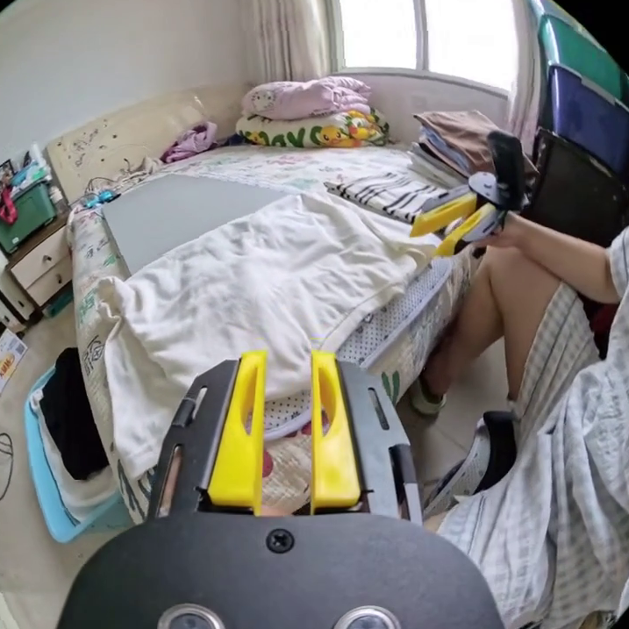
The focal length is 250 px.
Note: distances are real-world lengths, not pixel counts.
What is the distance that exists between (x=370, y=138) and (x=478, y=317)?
1.587m

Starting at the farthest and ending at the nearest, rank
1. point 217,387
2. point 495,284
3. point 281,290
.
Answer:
point 495,284 > point 281,290 > point 217,387

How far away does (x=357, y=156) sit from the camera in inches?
47.41

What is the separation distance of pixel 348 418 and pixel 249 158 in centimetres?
161.2

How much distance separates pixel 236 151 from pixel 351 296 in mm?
1866

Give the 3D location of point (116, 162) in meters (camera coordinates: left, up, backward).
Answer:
(1.579, 1.347, -1.414)

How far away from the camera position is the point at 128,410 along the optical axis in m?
0.230

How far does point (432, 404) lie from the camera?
726 mm

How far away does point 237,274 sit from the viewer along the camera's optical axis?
14.29 inches

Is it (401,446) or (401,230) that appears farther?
(401,230)

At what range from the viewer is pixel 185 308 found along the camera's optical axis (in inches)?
12.73

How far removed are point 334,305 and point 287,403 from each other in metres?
0.139

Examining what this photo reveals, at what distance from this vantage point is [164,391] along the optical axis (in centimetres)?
24.8

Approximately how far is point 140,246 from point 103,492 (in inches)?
25.22

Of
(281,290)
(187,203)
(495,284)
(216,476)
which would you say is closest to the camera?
(216,476)

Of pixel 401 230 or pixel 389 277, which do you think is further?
pixel 401 230

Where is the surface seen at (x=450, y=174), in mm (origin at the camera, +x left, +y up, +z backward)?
(-562, 582, -849)

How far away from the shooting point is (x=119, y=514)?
33.5 centimetres

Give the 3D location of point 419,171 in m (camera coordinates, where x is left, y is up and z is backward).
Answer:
(-0.484, 0.653, -0.977)

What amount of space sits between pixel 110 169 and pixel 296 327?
2318 millimetres

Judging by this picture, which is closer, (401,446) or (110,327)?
(401,446)

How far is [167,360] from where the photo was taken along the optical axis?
25.0 cm

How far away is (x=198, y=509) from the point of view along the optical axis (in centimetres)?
4.7
